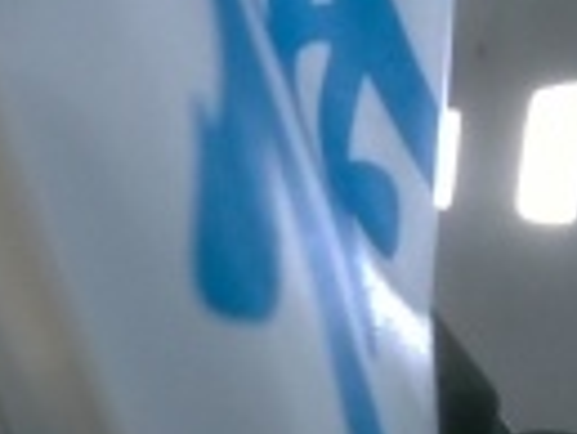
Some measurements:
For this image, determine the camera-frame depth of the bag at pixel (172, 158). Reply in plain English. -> From the lens, the bag at pixel (172, 158) is about 5.9 centimetres away.
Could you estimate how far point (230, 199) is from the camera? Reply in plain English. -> The distance from the camera to point (230, 199) comes out to 6.0 centimetres.
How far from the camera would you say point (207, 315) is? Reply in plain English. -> In camera coordinates, point (207, 315) has a depth of 6.1 centimetres.
